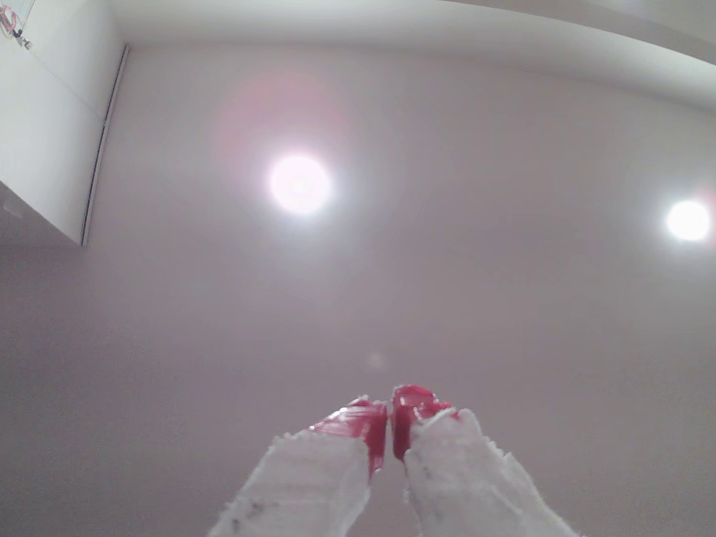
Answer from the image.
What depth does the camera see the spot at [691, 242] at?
868 mm
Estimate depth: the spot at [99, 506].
725 mm
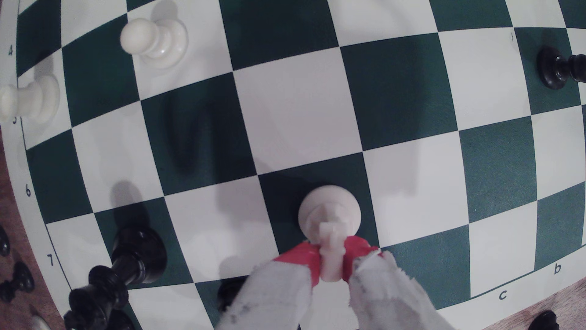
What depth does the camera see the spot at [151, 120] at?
125 mm
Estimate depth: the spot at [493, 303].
143 mm
